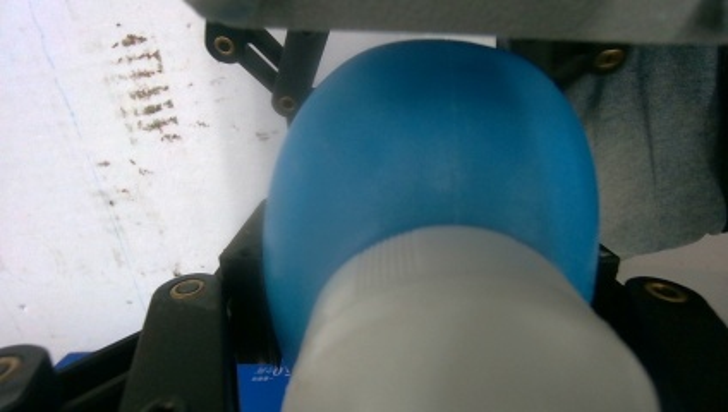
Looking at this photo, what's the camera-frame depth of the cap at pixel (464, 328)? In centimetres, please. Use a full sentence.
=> Seen from the camera, the cap at pixel (464, 328) lies at a depth of 5.5 centimetres.
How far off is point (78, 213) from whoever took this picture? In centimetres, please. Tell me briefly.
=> Looking through the camera, point (78, 213) is about 29.4 centimetres away.
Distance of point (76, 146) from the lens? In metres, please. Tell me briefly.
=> Point (76, 146) lies at roughly 0.273 metres from the camera.
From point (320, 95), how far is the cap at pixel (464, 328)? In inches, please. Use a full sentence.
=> In the real scene, point (320, 95) and the cap at pixel (464, 328) are separated by 2.6 inches, point to point.
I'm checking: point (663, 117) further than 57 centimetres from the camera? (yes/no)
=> no
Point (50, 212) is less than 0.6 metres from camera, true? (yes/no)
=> yes
